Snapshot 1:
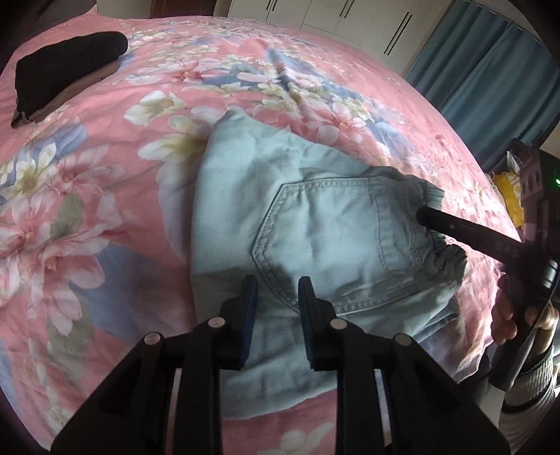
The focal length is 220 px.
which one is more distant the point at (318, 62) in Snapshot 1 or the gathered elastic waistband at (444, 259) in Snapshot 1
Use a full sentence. Between the point at (318, 62) in Snapshot 1 and the gathered elastic waistband at (444, 259) in Snapshot 1, the object deeper in the scene is the point at (318, 62) in Snapshot 1.
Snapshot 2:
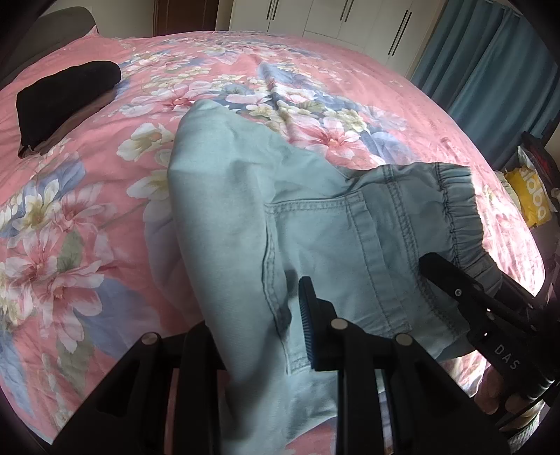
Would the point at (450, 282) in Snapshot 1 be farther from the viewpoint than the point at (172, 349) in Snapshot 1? yes
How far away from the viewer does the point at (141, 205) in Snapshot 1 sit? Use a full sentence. The distance between the lens and the point at (141, 205) in Snapshot 1 is 134 mm.
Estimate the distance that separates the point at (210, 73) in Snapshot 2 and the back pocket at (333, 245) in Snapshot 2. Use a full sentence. The distance separating the point at (210, 73) in Snapshot 2 and the back pocket at (333, 245) in Snapshot 2 is roughly 437 mm.
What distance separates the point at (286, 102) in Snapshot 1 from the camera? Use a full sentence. The distance between the camera and the point at (286, 102) in Snapshot 1 comes out to 265 mm.
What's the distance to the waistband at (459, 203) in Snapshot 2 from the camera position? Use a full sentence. The waistband at (459, 203) in Snapshot 2 sits 116 mm from the camera.
